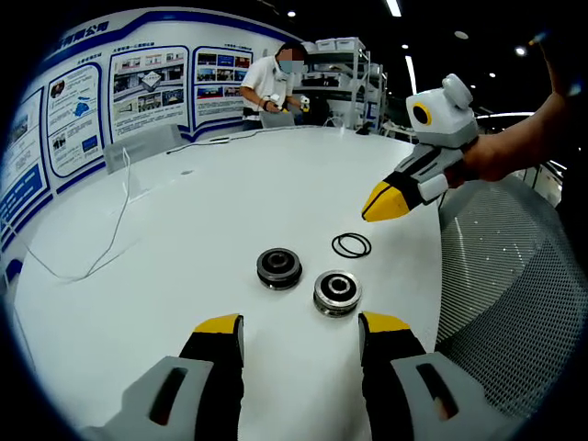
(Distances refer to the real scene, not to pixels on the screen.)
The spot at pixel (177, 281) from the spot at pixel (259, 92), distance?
Somewhere around 163.5 centimetres.
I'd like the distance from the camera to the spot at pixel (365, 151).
Roughly 75.1 centimetres.
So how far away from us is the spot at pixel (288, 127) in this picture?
Estimated at 142.2 centimetres.
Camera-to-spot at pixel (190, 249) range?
It's 21.7 centimetres away.
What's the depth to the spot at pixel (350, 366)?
Close to 11.6 centimetres.
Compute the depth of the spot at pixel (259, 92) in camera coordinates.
I'd estimate 130.9 centimetres.
